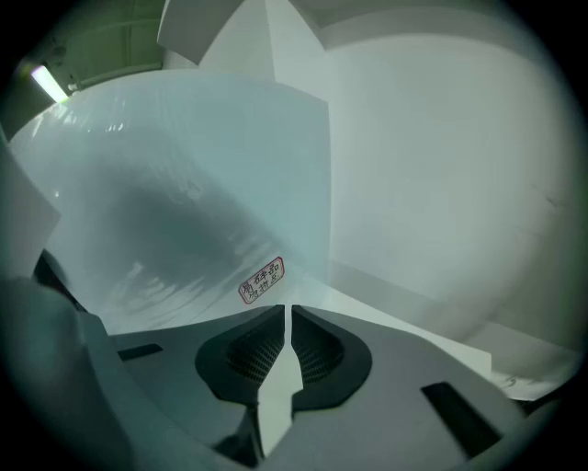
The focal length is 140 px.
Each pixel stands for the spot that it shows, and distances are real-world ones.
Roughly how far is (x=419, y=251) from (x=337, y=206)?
0.27 meters

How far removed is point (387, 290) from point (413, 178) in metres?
0.36

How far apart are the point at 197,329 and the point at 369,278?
502 mm

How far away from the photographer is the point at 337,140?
0.31 metres

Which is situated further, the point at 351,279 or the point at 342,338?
the point at 351,279

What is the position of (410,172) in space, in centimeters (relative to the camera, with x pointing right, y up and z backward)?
(26.3, 13.9, -23.7)

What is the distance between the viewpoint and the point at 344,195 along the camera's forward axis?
1.229 feet

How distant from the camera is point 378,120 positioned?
0.23 m

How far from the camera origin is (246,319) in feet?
0.26

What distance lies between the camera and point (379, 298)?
0.43 metres

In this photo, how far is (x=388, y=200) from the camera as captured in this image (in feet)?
0.98

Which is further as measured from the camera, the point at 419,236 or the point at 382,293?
the point at 382,293

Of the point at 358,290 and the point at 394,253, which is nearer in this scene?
the point at 394,253

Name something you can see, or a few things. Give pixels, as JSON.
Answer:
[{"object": "small red-bordered sticker", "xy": [262, 281]}]

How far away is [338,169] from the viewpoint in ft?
1.15

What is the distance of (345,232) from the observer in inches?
16.86

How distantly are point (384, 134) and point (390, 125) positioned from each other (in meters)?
0.02

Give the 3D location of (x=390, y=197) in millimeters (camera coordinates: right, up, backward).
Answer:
(243, 93, -291)
